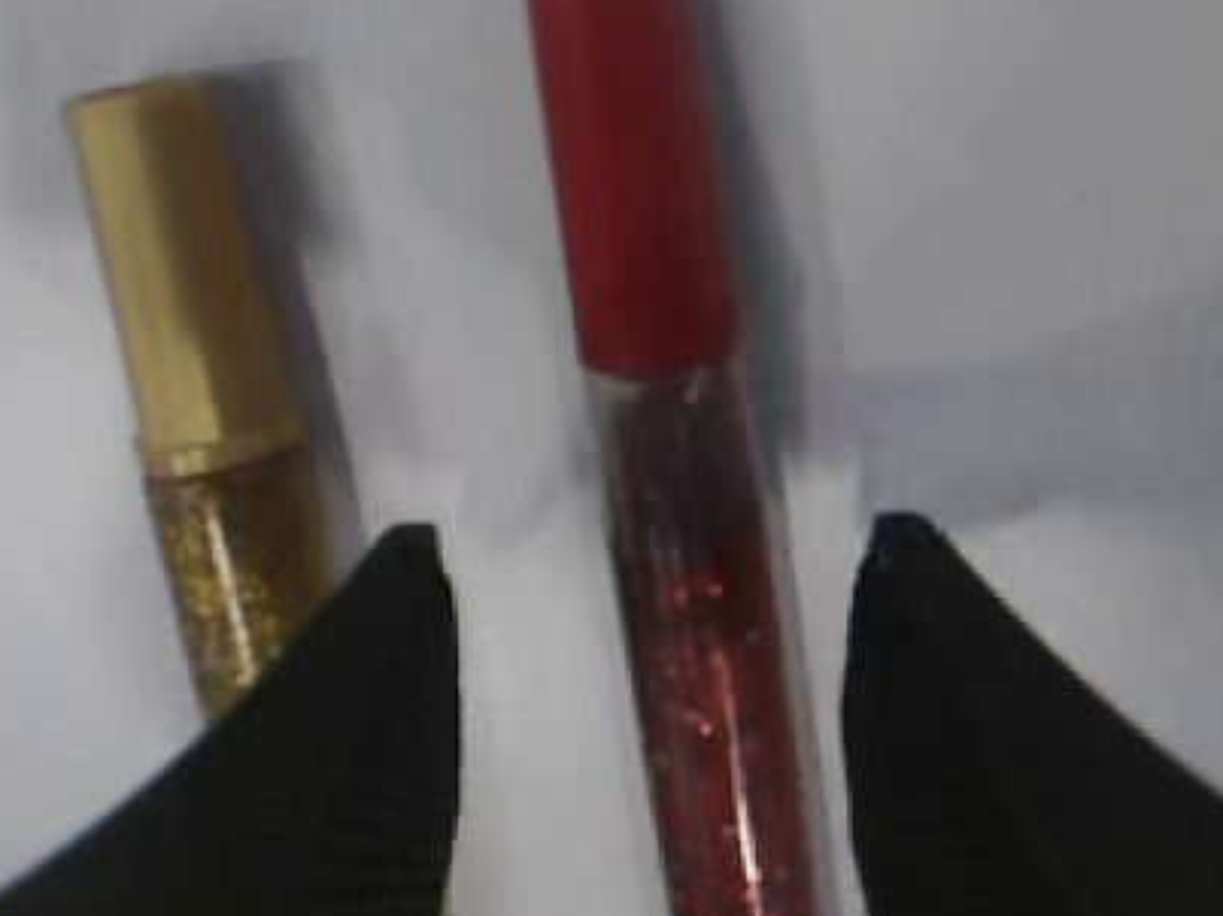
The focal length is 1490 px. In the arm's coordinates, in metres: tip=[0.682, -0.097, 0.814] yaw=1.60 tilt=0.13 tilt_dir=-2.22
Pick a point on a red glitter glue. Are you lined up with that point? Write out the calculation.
Red glitter glue: pixel (708, 641)
Going straight down, the gripper lands at: (644, 543)
Gap right in the picture ≈ 0.005 m
Gap up in the picture ≈ -0.008 m
Picture right, in the arm's axes = (cos(yaw), sin(yaw)) = (cos(1.60), sin(1.60)) = (-0.029, 1.000)
Picture up, in the arm's axes = (-sin(yaw), cos(yaw)) = (-1.000, -0.029)
Move = gap right * picture right + gap up * picture up = 0.005 * (-0.029, 1.000) + (-0.008) * (-1.000, -0.029) = (0.008, 0.005) m
New position = tip + move = (0.682, -0.097) + (0.008, 0.005) = (0.690, -0.092) m
Distance to move = sqrt(0.008^2 + 0.005^2) = 0.009 m
Lined up (within 0.02 m)? 0.009 < 0.02, so yes
